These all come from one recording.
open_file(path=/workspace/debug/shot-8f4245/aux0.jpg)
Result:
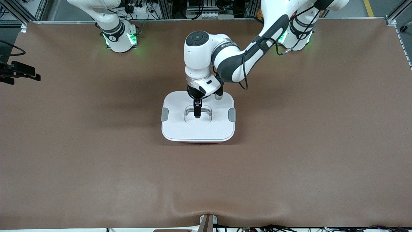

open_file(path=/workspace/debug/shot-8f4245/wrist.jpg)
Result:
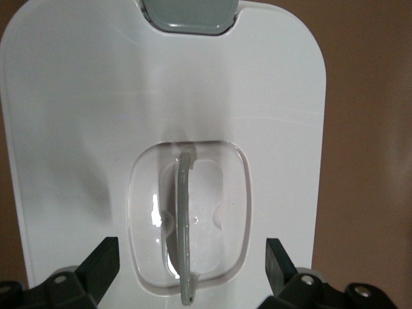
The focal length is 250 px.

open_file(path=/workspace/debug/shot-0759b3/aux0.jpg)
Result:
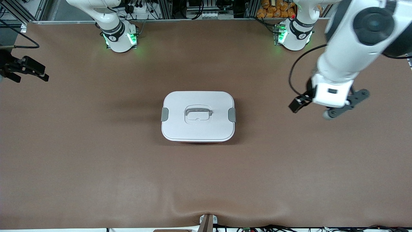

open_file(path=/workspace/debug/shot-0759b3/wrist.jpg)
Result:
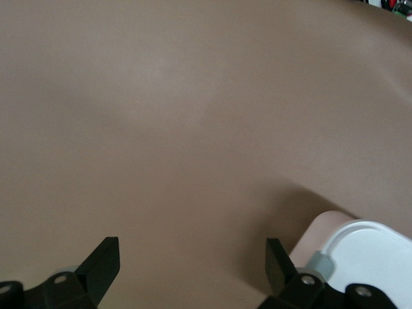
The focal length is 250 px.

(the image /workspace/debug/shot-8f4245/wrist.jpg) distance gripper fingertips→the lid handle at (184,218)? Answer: Close to 1.4 inches.
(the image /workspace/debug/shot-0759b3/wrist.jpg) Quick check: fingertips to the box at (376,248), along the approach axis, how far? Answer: It's 8.6 inches.
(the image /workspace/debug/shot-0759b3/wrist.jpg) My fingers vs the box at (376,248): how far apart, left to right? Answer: I'd say 10.9 inches right.
